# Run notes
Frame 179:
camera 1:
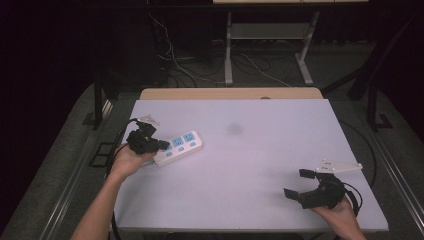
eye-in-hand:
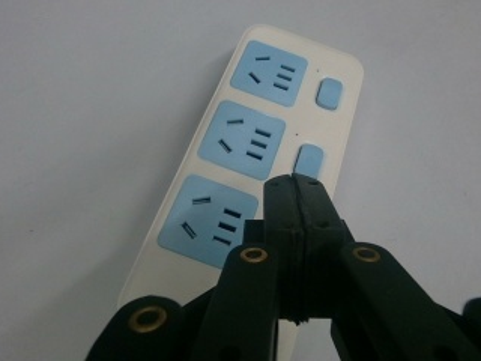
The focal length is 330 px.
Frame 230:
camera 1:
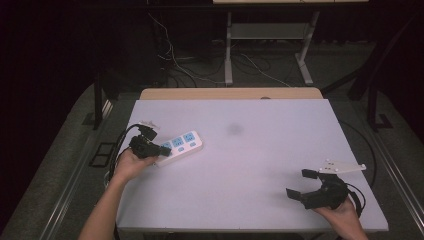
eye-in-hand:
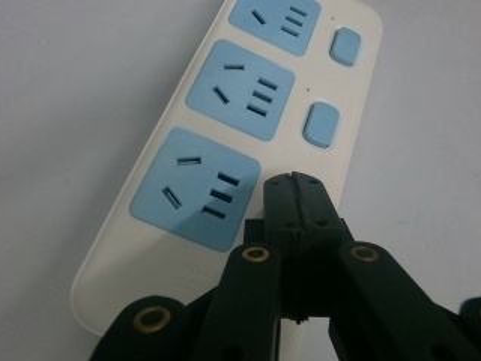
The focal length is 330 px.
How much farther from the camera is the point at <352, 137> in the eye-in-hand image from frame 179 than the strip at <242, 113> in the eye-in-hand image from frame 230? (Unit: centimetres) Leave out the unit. 7.4
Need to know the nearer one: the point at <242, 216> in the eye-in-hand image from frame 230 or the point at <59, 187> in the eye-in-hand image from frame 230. point at <242, 216> in the eye-in-hand image from frame 230
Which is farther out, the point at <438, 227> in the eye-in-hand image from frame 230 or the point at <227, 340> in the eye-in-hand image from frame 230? point at <438, 227> in the eye-in-hand image from frame 230
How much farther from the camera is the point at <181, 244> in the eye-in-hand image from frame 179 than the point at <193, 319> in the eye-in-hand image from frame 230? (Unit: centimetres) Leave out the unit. 7.3
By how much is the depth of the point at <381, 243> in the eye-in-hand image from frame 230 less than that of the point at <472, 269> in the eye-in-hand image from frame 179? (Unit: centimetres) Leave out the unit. 2.2
